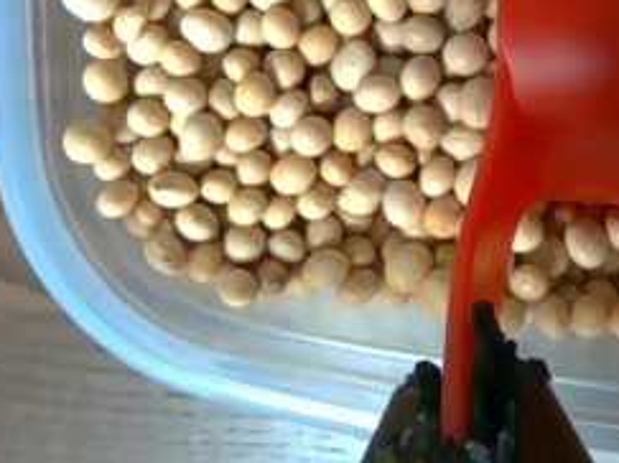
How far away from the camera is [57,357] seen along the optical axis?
233mm

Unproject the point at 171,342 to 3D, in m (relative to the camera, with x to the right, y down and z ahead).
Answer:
(-0.033, 0.027, 0.217)

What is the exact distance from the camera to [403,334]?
0.196m

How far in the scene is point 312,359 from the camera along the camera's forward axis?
0.207 meters

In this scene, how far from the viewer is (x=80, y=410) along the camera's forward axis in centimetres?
23.5

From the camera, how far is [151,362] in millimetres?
222

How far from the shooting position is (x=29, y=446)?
244mm

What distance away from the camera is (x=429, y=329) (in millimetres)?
193

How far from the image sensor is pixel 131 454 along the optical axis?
23.4 centimetres

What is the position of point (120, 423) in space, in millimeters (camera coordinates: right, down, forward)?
(-48, 49, 232)

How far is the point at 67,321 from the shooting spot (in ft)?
0.752
